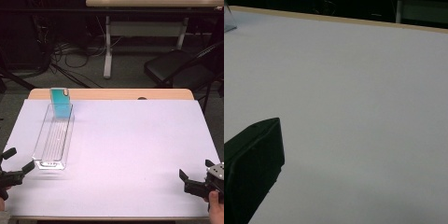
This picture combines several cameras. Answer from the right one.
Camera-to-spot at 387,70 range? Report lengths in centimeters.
30.2cm.
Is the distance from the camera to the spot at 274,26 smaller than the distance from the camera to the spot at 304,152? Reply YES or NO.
NO.
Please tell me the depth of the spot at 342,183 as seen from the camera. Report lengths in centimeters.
17.7cm.
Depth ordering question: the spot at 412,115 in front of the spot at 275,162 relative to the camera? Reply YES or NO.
NO.
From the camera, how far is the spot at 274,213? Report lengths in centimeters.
16.5cm.
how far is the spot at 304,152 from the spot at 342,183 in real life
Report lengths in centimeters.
5.1cm.
